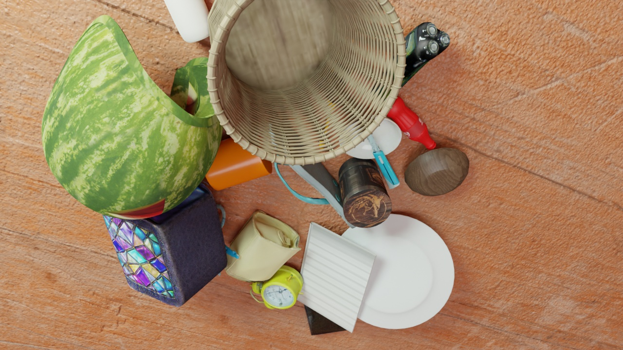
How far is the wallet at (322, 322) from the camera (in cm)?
100.9
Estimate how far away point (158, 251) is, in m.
0.705
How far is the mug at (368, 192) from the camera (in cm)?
78.1
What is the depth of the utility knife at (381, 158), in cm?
76.6
